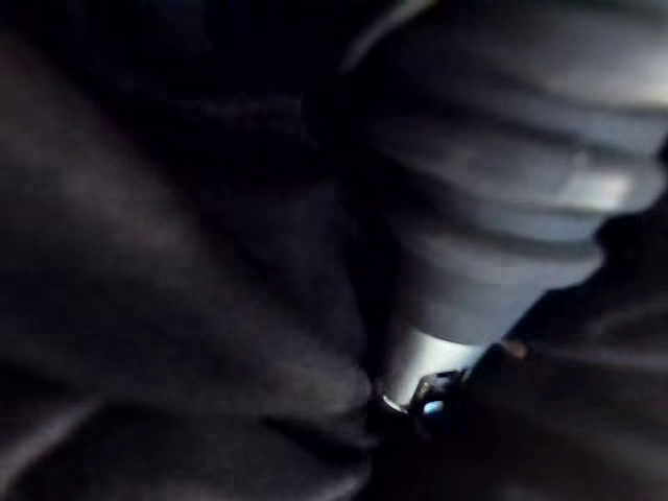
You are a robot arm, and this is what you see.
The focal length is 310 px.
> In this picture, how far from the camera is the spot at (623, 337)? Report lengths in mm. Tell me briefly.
Depth: 63 mm.
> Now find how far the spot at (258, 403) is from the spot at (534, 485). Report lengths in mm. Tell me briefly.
That's roughly 66 mm.
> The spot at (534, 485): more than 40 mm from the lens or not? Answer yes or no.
yes
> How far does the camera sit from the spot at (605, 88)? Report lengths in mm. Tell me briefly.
About 36 mm.
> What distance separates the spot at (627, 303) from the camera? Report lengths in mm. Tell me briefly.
62 mm.
